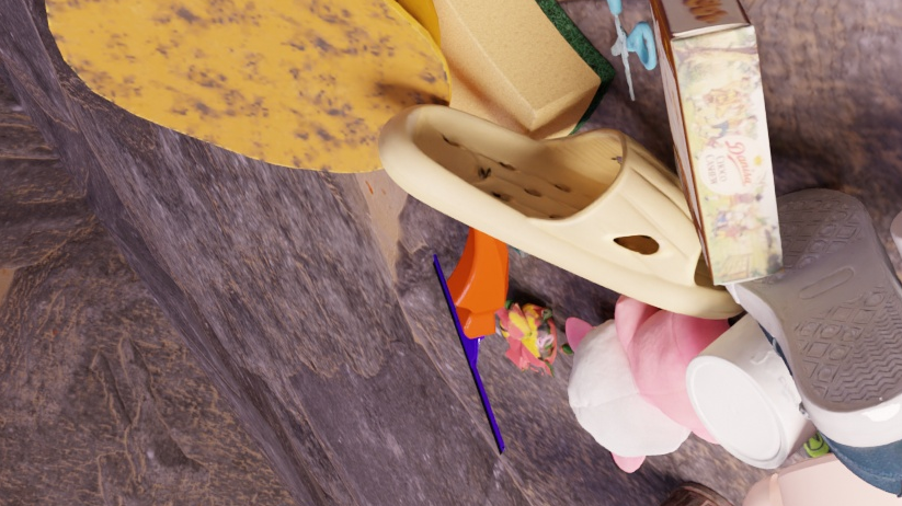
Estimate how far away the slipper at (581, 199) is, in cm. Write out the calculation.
Edges: (378, 151), (741, 308)
Real size parallel to the image plane: about 25.1 cm
Apparent size = sqrt((741 - 378)^2 + (308 - 151)^2) = 395 px
Focal length: about 1010 px
Distance = focal length * real size / apparent size = 1010 * 25.1 / 395 = 64.2 cm
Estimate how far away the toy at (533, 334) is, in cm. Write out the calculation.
Edges: (506, 352), (572, 352)
Real size parallel to the image plane: about 6.4 cm
Apparent size = 572 - 506 = 66 px
Distance = focal length * real size / apparent size = 1010 * 6.4 / 66 = 97.9 cm
